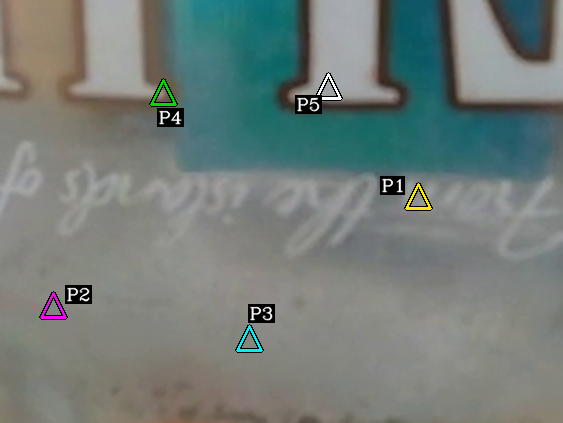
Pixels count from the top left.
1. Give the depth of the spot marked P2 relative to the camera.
It's about 0.061 m away.
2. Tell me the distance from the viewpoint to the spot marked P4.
Somewhere near 0.054 m.
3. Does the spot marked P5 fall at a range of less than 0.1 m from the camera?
Yes
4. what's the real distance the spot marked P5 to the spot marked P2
Straight line: 0.025 m.
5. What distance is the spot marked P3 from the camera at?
Roughly 0.058 m.
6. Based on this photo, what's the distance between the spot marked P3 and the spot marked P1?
They're about 0.015 m apart.
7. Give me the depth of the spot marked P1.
0.054 m.
